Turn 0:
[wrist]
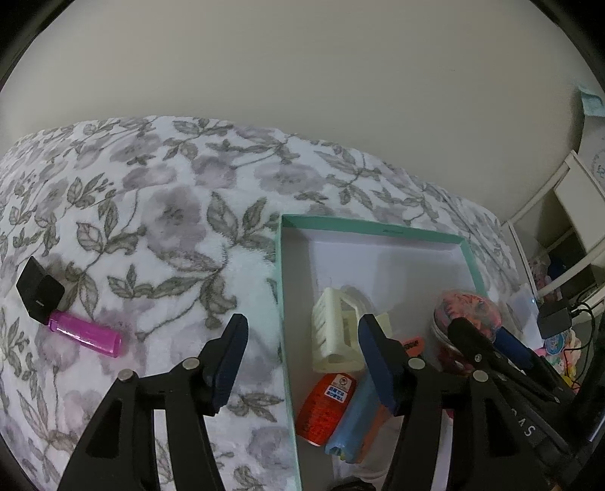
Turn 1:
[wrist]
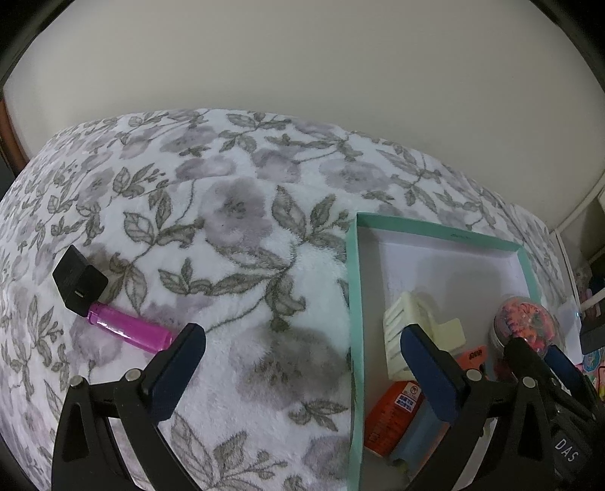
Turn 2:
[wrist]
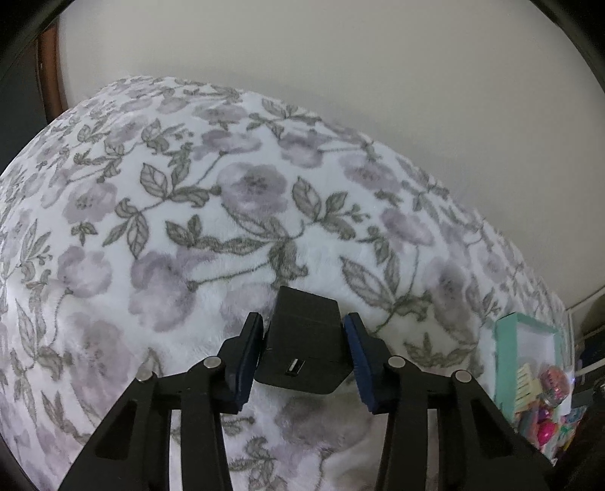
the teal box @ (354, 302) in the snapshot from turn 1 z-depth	15 cm.
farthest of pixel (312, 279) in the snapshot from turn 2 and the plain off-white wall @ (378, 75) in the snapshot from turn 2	The plain off-white wall @ (378, 75) in the snapshot from turn 2.
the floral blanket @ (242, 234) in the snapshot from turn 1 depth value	18 cm.
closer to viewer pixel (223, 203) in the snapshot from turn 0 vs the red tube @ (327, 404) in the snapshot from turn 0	The red tube @ (327, 404) in the snapshot from turn 0.
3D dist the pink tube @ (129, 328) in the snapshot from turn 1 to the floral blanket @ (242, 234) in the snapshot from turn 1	11 cm.
